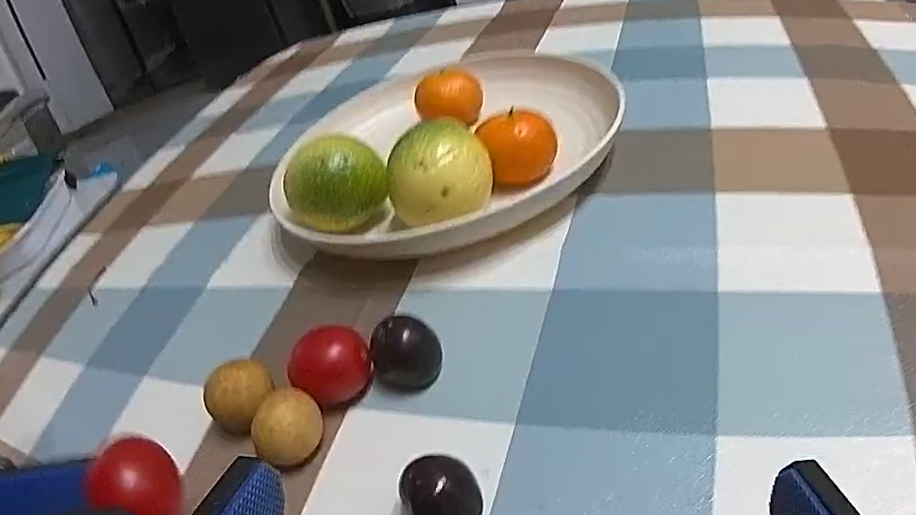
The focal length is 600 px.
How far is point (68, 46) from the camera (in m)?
2.190
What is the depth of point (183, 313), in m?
0.284
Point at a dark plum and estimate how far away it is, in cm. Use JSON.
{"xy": [440, 498], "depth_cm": 15.8}
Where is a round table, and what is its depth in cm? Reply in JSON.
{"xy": [837, 249], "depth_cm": 22.0}
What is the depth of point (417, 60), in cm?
48.5
